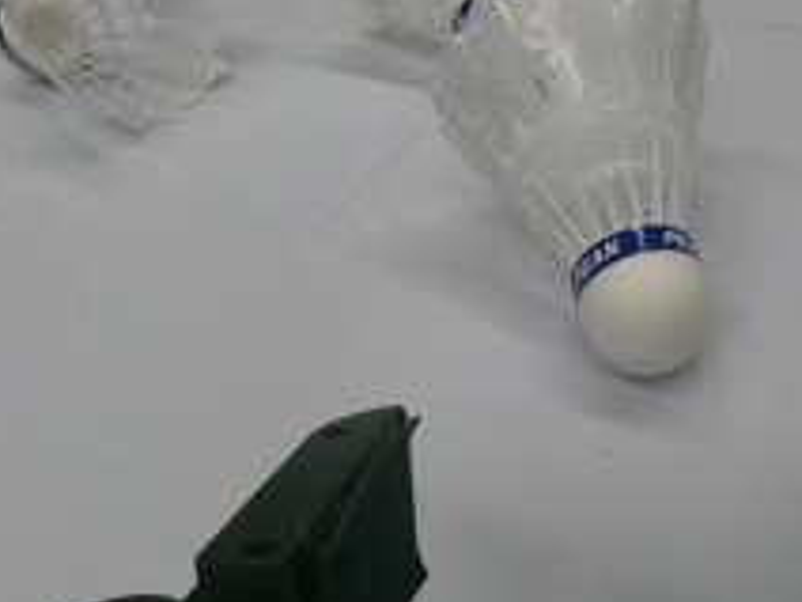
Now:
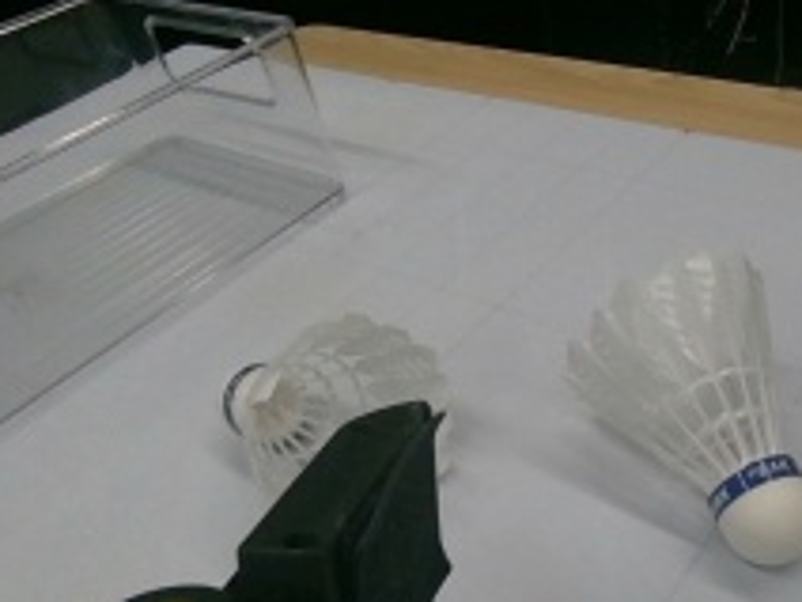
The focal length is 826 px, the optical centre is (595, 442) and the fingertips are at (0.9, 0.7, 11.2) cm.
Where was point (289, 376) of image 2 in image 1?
[57, 0]
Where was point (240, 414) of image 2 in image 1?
[13, 37]
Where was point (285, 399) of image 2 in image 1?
[60, 29]
